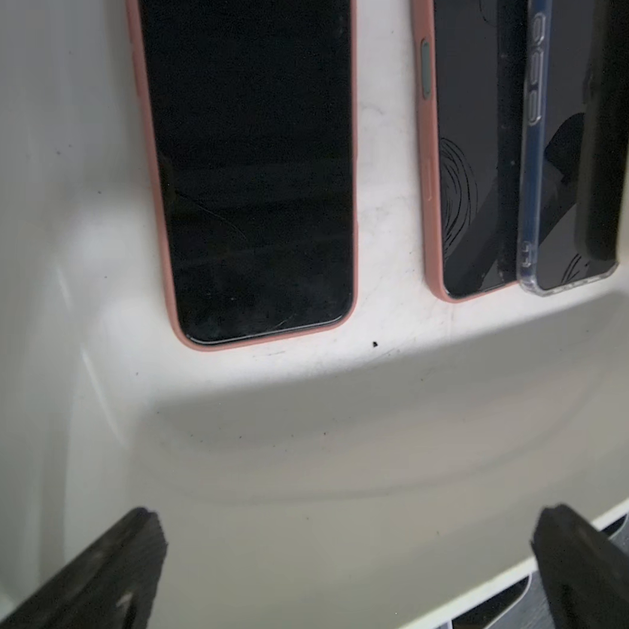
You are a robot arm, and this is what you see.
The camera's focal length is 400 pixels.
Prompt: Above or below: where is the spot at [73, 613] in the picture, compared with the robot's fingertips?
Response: Below

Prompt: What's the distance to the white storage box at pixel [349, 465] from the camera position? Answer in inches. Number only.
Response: 7.0

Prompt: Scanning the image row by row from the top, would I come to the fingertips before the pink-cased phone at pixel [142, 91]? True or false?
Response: False

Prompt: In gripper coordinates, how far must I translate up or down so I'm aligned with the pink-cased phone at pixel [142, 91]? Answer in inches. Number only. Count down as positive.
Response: -3.3

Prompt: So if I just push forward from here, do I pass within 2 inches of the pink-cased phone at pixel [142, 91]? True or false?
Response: False

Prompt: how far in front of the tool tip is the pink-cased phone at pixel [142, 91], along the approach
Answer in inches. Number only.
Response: 3.0

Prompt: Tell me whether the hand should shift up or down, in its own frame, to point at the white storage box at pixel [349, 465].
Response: down

